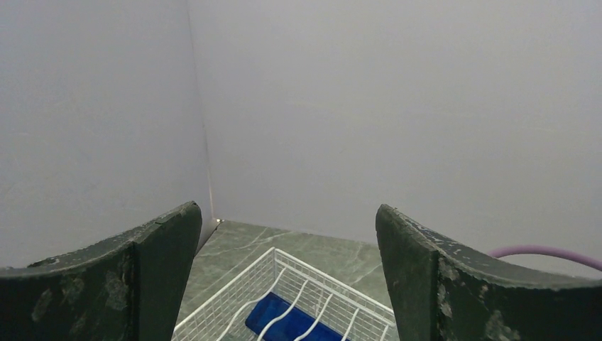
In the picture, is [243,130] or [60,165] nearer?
[60,165]

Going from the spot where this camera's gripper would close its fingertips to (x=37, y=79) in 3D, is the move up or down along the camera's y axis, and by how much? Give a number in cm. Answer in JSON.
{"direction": "up", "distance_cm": 11.9}

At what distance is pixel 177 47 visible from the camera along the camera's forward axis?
0.575 meters

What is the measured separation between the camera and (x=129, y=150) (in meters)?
0.481

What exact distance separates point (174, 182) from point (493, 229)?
0.660 metres

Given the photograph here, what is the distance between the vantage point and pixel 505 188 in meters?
0.593

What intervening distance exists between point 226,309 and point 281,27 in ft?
1.700

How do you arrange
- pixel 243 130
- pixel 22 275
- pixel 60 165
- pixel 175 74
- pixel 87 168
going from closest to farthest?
1. pixel 22 275
2. pixel 60 165
3. pixel 87 168
4. pixel 175 74
5. pixel 243 130

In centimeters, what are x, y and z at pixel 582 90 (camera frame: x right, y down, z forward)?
(46.6, -13.5, 50.0)

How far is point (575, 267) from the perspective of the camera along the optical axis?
62.1cm

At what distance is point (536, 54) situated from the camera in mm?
495

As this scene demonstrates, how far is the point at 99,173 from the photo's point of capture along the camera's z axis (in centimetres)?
42.8

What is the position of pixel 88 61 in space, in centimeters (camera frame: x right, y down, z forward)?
(-27.5, -14.4, 39.2)

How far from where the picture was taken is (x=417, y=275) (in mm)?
98

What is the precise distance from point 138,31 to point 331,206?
0.496m

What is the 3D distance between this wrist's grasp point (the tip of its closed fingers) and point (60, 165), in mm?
361

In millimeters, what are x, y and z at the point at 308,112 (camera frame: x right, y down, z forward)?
(17, -122, 628)

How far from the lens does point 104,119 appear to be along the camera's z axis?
0.427 meters

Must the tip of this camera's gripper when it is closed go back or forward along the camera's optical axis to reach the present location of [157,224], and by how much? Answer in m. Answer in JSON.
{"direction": "back", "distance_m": 0.041}

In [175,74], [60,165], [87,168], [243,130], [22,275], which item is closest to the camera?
[22,275]

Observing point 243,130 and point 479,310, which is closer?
point 479,310

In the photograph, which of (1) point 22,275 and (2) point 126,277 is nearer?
(1) point 22,275

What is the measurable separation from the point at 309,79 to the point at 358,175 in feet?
0.728

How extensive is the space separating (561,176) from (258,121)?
1.947 ft

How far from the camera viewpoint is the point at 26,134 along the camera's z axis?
12.88 inches

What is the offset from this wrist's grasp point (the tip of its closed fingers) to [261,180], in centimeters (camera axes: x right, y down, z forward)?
(-8.4, 0.2, 57.1)

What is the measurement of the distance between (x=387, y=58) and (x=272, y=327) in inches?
18.93
